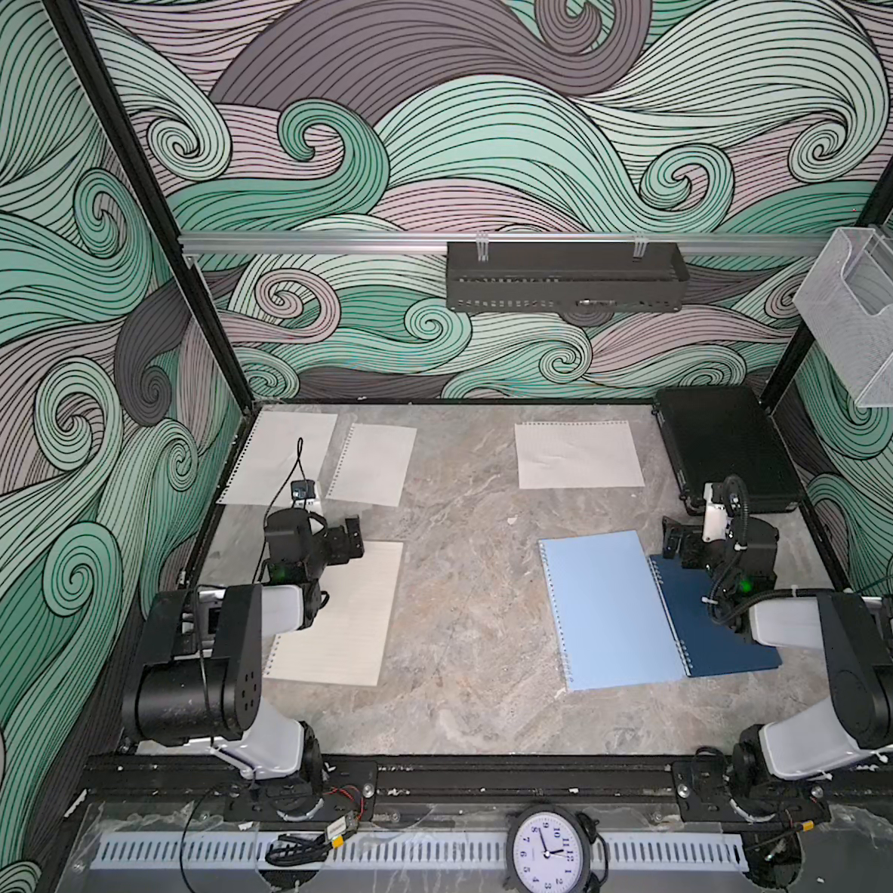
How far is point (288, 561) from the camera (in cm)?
74.2
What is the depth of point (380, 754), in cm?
78.9
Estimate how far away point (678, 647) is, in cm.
87.3
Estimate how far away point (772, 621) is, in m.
0.645
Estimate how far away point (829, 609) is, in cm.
50.0
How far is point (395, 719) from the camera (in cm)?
81.2
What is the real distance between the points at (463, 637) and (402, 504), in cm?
29.1
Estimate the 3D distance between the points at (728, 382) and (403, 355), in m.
0.738
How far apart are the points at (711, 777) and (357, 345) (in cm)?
98.9
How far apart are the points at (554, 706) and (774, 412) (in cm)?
85.9
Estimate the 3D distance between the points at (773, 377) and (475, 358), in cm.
66.0
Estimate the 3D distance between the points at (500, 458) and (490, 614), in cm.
33.5
